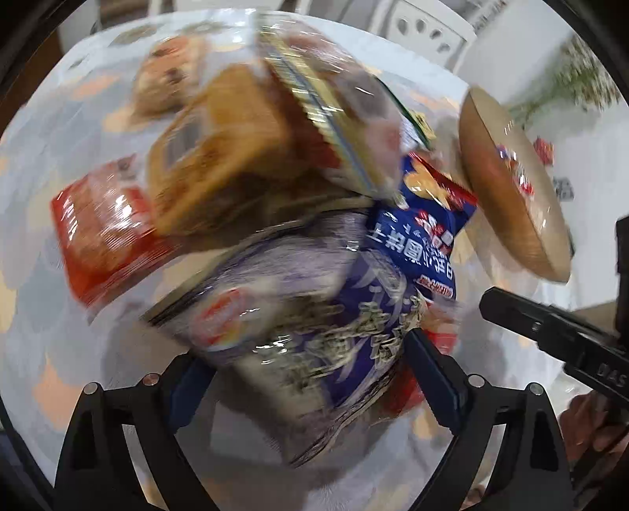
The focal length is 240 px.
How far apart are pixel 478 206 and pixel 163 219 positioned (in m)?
0.278

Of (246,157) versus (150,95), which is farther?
(150,95)

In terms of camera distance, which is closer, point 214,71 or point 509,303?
point 509,303

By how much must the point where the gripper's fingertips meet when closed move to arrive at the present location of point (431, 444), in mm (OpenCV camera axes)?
(95, 110, 2)

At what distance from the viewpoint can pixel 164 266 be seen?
10.9cm

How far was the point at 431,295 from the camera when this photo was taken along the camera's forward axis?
124mm

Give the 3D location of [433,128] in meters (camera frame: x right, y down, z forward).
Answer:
(0.142, -0.155, 0.224)

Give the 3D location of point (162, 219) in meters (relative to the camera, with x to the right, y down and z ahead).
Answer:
(-0.067, -0.019, 0.091)

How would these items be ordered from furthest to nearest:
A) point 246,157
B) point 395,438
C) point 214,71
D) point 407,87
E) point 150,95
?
point 407,87 > point 214,71 > point 395,438 > point 150,95 > point 246,157

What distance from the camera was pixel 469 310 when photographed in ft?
0.563

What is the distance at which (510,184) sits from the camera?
0.473 ft

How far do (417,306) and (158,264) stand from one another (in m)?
0.132

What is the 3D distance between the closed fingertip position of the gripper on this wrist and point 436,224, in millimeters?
98

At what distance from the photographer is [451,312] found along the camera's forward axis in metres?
0.131

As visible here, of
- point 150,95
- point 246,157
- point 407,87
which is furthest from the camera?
point 407,87

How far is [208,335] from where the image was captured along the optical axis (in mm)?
72

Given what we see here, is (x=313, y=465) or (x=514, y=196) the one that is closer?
(x=313, y=465)

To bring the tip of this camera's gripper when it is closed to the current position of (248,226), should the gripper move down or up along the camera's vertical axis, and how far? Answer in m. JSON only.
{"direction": "up", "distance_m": 0.054}

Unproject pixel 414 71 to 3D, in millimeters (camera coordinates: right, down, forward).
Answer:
(176, -328, 289)

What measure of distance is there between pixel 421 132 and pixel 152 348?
24.7 cm

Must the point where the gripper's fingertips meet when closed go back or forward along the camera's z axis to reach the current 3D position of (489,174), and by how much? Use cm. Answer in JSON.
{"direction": "forward", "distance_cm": 3.8}

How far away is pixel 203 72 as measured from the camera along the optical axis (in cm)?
14.9

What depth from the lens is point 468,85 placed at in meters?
0.398

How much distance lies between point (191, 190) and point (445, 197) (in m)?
0.153

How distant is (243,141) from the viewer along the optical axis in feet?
0.236

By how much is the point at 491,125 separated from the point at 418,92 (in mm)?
114

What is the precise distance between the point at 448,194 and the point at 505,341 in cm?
17.1
